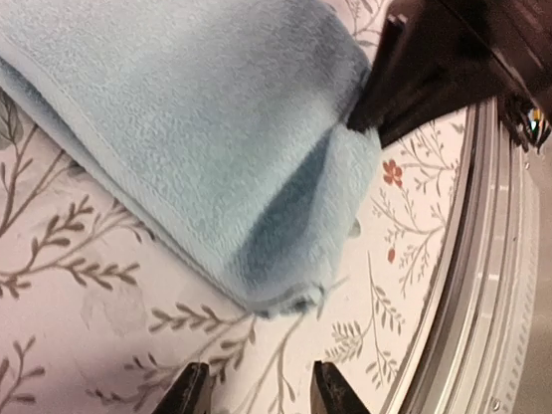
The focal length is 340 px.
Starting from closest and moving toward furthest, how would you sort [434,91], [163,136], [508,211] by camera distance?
[163,136]
[434,91]
[508,211]

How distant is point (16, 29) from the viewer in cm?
9.1

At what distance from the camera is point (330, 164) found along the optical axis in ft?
0.473

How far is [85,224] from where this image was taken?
10.3 cm

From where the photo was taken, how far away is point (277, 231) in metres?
0.129

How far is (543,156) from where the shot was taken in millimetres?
410

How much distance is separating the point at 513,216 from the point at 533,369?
6.24 inches

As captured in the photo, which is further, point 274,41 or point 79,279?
point 274,41

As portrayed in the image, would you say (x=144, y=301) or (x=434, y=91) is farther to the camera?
(x=434, y=91)

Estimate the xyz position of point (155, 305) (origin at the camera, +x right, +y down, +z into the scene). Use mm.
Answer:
(-41, 34, 109)

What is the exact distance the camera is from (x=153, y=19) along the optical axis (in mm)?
121

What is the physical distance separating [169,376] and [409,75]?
0.152 metres

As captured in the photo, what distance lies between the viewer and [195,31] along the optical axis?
13.0 cm

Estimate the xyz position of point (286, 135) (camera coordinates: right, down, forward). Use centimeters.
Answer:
(0.5, -3.0, 14.0)

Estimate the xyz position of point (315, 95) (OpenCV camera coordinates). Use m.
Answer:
(0.019, -0.053, 0.155)

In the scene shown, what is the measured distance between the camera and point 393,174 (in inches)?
7.50

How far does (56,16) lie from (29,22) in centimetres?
1.1

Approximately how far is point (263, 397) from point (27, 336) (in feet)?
0.292

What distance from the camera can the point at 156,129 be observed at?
0.373ft

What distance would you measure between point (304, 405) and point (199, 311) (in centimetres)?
6.2

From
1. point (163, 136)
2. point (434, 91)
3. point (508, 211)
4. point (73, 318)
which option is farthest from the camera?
point (508, 211)

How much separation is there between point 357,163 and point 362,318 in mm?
73

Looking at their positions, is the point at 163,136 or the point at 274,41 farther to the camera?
the point at 274,41
